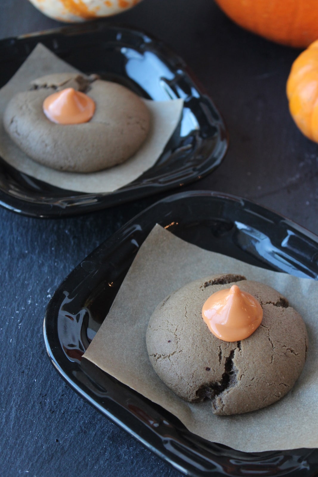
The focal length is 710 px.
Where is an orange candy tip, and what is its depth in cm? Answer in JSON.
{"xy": [232, 314], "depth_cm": 25.8}
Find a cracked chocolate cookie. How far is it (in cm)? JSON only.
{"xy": [226, 360], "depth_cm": 26.0}
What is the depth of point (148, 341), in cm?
27.0
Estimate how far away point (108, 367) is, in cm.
25.8
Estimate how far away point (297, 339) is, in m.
0.267
